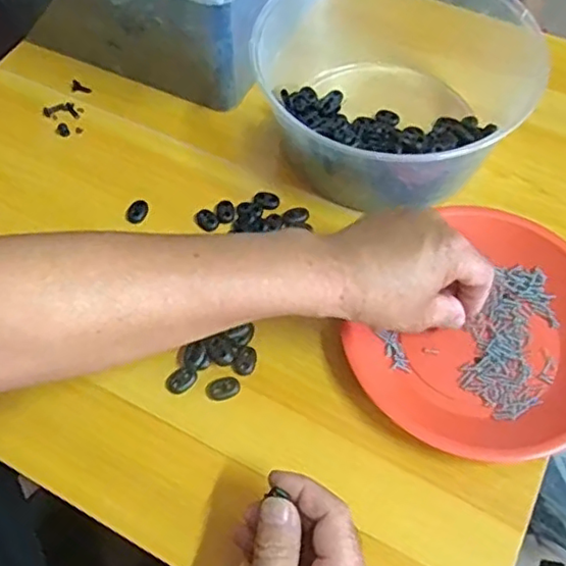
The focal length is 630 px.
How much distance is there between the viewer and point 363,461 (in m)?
0.428

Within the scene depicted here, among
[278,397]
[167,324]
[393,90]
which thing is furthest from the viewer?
[393,90]

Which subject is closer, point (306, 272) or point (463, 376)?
point (306, 272)

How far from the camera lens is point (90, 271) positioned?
317mm

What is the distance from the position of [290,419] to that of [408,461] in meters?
0.085

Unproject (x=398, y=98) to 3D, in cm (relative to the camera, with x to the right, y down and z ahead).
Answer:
(10.9, -17.4, 58.8)

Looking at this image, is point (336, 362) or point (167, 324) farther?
point (336, 362)

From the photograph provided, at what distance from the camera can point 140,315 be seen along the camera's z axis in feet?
1.072

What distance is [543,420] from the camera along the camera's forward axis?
1.393 feet

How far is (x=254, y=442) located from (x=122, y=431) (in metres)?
0.090

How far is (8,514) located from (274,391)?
262mm

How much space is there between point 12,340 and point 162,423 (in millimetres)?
165

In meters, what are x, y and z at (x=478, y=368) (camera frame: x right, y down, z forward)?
(0.142, 0.062, 0.455)

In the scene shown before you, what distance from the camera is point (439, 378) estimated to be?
1.486ft

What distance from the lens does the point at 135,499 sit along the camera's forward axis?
41.7 centimetres

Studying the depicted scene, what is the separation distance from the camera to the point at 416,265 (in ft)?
1.247

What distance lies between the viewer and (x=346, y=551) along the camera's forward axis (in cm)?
33.0

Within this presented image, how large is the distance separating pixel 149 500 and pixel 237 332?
129 millimetres

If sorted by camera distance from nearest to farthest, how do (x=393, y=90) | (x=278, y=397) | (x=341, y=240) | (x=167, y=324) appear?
1. (x=167, y=324)
2. (x=341, y=240)
3. (x=278, y=397)
4. (x=393, y=90)

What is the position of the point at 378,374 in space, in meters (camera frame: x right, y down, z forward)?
(0.069, 0.066, 0.451)

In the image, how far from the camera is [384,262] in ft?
1.241

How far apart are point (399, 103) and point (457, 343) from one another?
24.6 cm

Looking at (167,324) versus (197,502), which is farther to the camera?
(197,502)
